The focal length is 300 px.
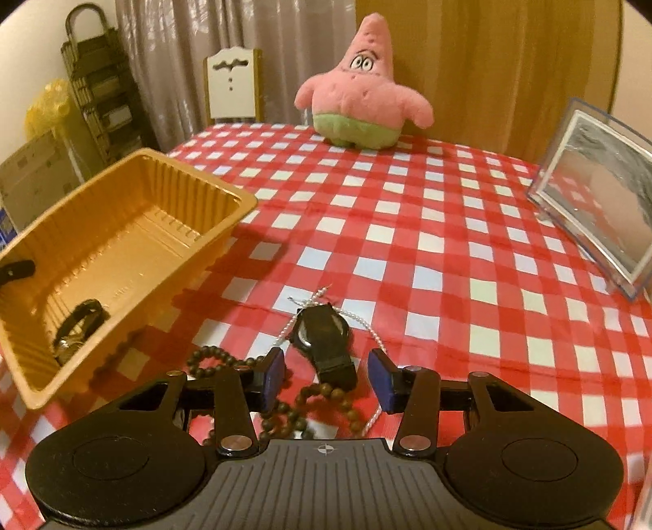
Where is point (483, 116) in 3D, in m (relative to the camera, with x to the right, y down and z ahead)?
(0.292, -0.307, 0.452)

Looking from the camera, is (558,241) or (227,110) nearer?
(558,241)

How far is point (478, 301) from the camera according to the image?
24.7cm

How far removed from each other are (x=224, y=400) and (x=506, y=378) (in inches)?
8.10

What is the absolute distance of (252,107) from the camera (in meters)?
1.352

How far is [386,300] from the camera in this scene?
0.255 m

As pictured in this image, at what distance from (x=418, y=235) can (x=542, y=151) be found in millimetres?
399

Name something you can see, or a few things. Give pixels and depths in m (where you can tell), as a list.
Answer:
- watch (324,336): 0.202 m
- desk (428,252): 0.296 m
- bead strand (322,402)
- star toy (363,97): 0.404 m
- tray (122,228): 0.316 m

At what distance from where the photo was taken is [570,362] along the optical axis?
7.53 inches

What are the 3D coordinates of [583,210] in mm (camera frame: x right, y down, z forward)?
(324, -90, 274)

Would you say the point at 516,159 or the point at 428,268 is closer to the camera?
the point at 428,268

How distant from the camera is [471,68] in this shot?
1.298 ft

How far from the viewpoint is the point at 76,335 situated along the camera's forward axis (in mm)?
212

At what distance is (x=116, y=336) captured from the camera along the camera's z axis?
0.199 m

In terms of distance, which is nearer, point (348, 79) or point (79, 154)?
point (348, 79)

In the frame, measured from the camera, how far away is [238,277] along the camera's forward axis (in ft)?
0.940

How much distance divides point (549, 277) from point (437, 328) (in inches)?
6.19

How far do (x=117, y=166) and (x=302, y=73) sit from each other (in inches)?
50.77
